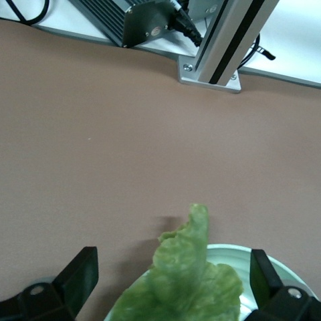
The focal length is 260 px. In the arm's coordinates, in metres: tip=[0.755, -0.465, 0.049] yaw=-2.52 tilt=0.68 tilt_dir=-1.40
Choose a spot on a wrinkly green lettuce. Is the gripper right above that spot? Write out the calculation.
Wrinkly green lettuce: at (181, 280)
Going straight down, the gripper lands at: (172, 262)
Error right in the picture: about 0.007 m
Error up in the picture: about -0.010 m
Picture right, in the arm's axes = (cos(yaw), sin(yaw)) = (cos(-2.52), sin(-2.52)) = (-0.813, -0.582)
Picture up, in the arm's axes = (-sin(yaw), cos(yaw)) = (0.582, -0.813)
Move = error right * picture right + error up * picture up = 0.007 * (-0.813, -0.582) + (-0.010) * (0.582, -0.813) = (-0.012, 0.004) m
Goal = tip + move = (0.755, -0.465) + (-0.012, 0.004) = (0.743, -0.461) m
Length of the move = sqrt((-0.012)^2 + 0.004^2) = 0.013 m
Lined up (within 0.02 m)? 0.013 < 0.02, so yes
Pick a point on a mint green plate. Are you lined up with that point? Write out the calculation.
Mint green plate: at (232, 248)
Going straight down, the gripper lands at: (172, 262)
Error right in the picture: about 0.052 m
Error up in the picture: about 0.013 m
Picture right, in the arm's axes = (cos(yaw), sin(yaw)) = (cos(-2.52), sin(-2.52)) = (-0.813, -0.582)
Picture up, in the arm's axes = (-sin(yaw), cos(yaw)) = (0.582, -0.813)
Move = error right * picture right + error up * picture up = 0.052 * (-0.813, -0.582) + 0.013 * (0.582, -0.813) = (-0.035, -0.041) m
Goal = tip + move = (0.755, -0.465) + (-0.035, -0.041) = (0.720, -0.506) m
Length of the move = sqrt((-0.035)^2 + (-0.041)^2) = 0.054 m
Lined up (within 0.02 m)? 0.054 >= 0.02, so no
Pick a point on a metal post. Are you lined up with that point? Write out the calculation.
Metal post: at (218, 47)
Going straight down, the gripper lands at: (172, 262)
Error right in the picture: about 0.039 m
Error up in the picture: about 0.203 m
Picture right, in the arm's axes = (cos(yaw), sin(yaw)) = (cos(-2.52), sin(-2.52)) = (-0.813, -0.582)
Picture up, in the arm's axes = (-sin(yaw), cos(yaw)) = (0.582, -0.813)
Move = error right * picture right + error up * picture up = 0.039 * (-0.813, -0.582) + 0.203 * (0.582, -0.813) = (0.086, -0.188) m
Goal = tip + move = (0.755, -0.465) + (0.086, -0.188) = (0.841, -0.653) m
Length of the move = sqrt(0.086^2 + (-0.188)^2) = 0.207 m
Lined up (within 0.02 m)? 0.207 >= 0.02, so no
